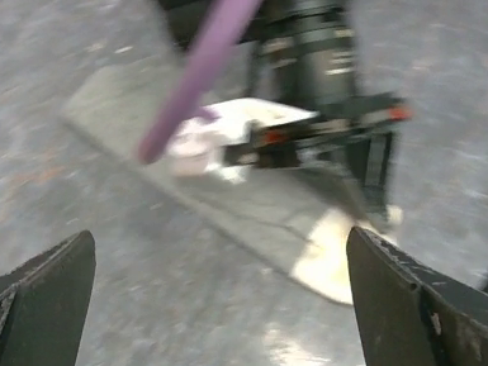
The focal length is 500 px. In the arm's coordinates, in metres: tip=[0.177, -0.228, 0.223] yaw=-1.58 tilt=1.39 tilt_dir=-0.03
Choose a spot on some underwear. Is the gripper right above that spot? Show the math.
Underwear: at (257, 113)
Where the gripper would land: (196, 364)
Offset right in the picture ≈ 0.025 m
Offset up in the picture ≈ 0.107 m
Picture right, in the arm's axes = (cos(yaw), sin(yaw)) = (cos(-1.58), sin(-1.58)) = (-0.009, -1.000)
Picture up, in the arm's axes = (-sin(yaw), cos(yaw)) = (1.000, -0.009)
Move = offset right * picture right + offset up * picture up = 0.025 * (-0.009, -1.000) + 0.107 * (1.000, -0.009) = (0.107, -0.026) m
New position = tip + move = (0.177, -0.228) + (0.107, -0.026) = (0.284, -0.254) m
Length of the move = sqrt(0.107^2 + (-0.026)^2) = 0.110 m
Lined up (within 0.02 m)? 0.110 >= 0.02, so no
